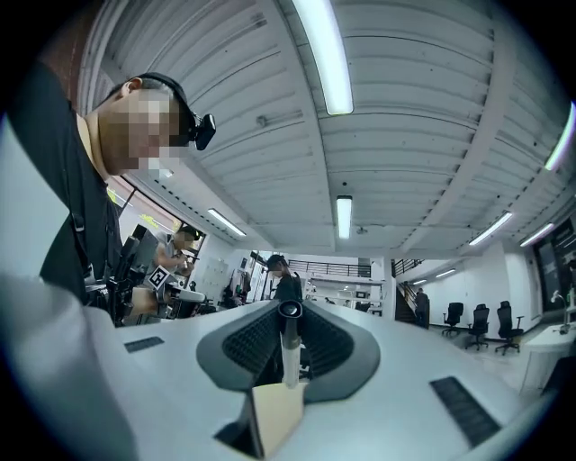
Operator: Estimate the distance from the camera to point (355, 211).
Robot: 2.31 m.
Operator: depth from camera for point (214, 248)
Robot: 4.33 m.
Operator: What depth does the camera see point (346, 116) at?
Robot: 1.04 m.
